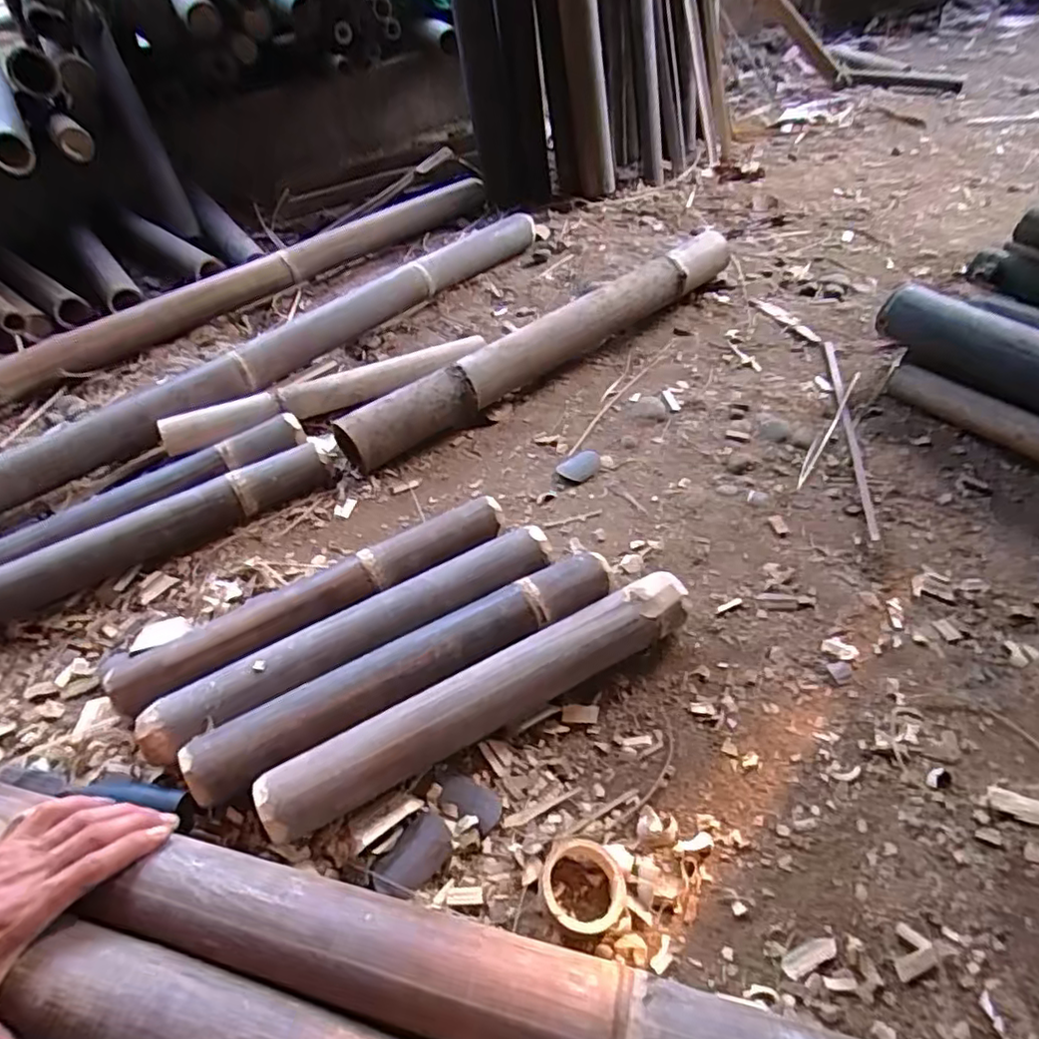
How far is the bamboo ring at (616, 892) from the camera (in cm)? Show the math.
Opposite edges: (583, 838), (583, 936)
Real size ≈ 7.0 cm
Size in the image = 936 − 838 = 98 px
Focal length ≈ 630 px
Depth = focal length × real size / size in the image = 630 × 7.0 / 98 = 45.0 cm
